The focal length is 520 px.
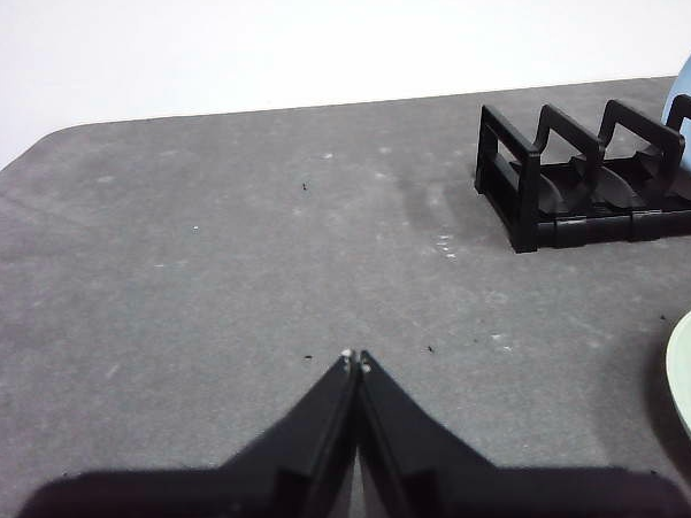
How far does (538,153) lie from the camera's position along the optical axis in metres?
0.357

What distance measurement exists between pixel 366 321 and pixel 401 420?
242mm

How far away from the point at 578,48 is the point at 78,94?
0.699 metres

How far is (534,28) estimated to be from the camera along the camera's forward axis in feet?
2.403

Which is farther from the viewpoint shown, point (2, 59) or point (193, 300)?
point (2, 59)

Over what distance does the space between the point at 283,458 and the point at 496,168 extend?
40.2cm

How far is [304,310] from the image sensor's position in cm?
34.6

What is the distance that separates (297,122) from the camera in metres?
0.685

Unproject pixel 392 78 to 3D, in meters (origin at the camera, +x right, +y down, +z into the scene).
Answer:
(0.067, -0.256, 0.743)

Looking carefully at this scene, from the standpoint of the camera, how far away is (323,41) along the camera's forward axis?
70.8 centimetres

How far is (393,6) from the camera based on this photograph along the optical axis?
695 mm

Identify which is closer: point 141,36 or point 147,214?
point 147,214

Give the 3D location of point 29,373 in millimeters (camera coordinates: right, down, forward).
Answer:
(-186, 68, 312)

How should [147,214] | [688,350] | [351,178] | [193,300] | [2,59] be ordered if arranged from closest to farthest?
1. [688,350]
2. [193,300]
3. [147,214]
4. [351,178]
5. [2,59]

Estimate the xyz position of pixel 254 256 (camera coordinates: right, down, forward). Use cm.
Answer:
(-7.1, -0.2, 40.8)

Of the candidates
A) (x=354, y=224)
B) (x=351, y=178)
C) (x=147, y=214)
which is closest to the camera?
(x=354, y=224)

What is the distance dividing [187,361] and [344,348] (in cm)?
9.3

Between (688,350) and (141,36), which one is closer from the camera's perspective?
(688,350)

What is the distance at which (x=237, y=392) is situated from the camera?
0.946 feet

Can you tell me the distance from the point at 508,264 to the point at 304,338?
6.37 inches

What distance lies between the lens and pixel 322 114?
27.88 inches

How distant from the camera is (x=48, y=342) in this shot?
335mm

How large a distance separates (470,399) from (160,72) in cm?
62.2
